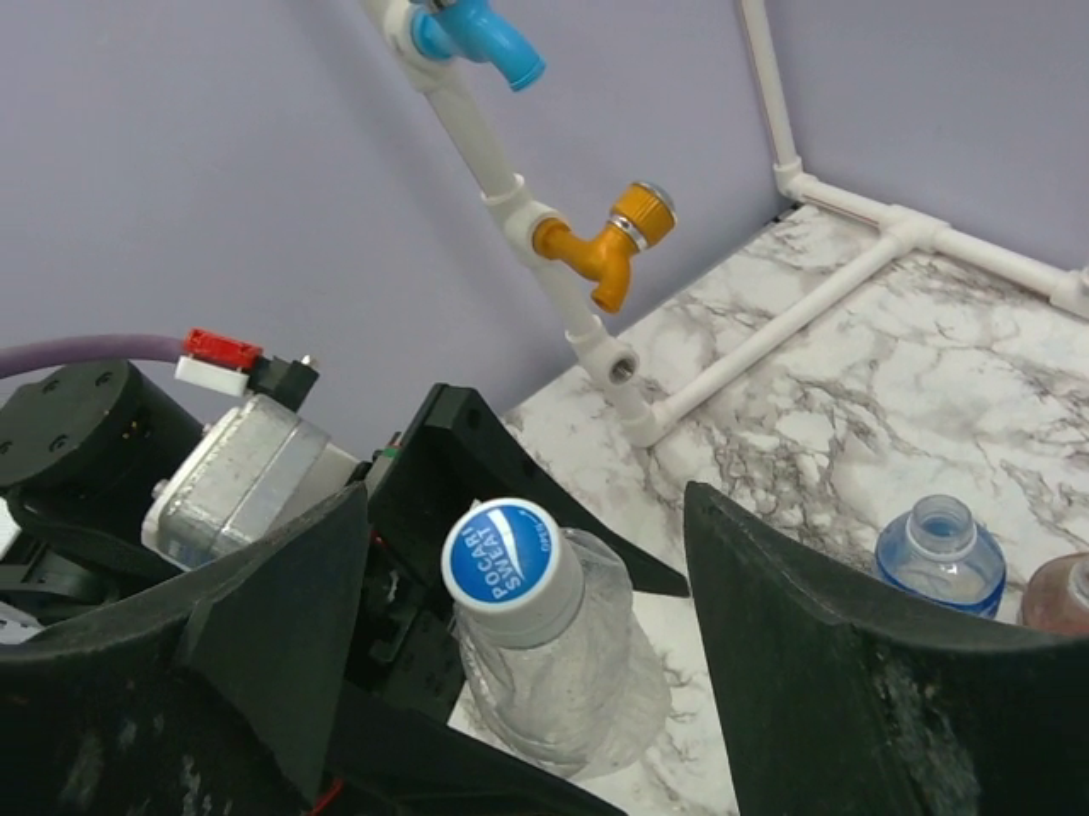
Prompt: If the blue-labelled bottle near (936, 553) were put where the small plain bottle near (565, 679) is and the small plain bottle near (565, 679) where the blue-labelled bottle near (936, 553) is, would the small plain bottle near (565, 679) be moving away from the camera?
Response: yes

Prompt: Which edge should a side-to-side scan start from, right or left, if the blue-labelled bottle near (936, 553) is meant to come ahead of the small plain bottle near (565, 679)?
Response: right

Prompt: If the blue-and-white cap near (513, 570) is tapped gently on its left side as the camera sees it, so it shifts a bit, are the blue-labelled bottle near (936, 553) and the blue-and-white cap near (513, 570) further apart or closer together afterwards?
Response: closer together

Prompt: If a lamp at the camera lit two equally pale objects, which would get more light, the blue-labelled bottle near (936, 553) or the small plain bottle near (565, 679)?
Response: the small plain bottle

